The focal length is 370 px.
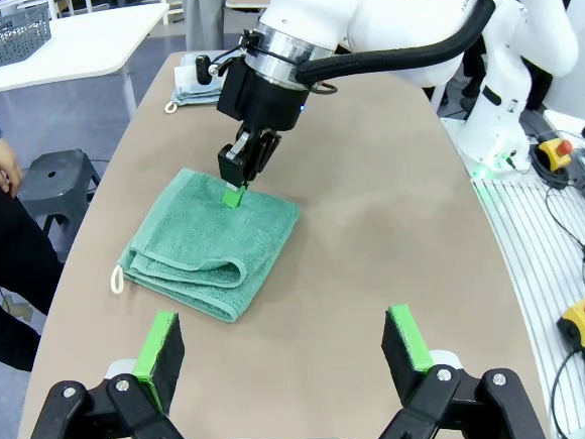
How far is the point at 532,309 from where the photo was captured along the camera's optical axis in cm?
57.1

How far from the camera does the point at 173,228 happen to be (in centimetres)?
45.5

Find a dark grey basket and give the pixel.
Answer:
(7, 40)

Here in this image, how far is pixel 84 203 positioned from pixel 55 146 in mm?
1075

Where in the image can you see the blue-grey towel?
(196, 90)

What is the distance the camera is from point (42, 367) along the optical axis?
31.9cm

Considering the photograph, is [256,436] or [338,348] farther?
[338,348]

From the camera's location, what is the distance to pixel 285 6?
1.039ft

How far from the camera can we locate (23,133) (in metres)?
2.02

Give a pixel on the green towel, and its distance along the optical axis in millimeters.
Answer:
(208,241), 448 millimeters

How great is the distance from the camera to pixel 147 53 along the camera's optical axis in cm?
277.7

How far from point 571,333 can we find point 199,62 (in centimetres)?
74.7

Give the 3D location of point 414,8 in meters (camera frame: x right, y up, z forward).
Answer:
(0.114, 0.195, 0.289)

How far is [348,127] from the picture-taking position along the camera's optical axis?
0.64m

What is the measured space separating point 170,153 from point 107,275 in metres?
0.23

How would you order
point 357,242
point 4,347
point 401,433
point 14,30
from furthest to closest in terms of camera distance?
point 14,30 → point 4,347 → point 357,242 → point 401,433

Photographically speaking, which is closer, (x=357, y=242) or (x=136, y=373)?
(x=136, y=373)

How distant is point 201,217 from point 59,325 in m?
0.23

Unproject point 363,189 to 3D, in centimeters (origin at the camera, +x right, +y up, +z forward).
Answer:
(10.5, 4.5, 53.5)

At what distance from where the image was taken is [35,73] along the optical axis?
789 mm
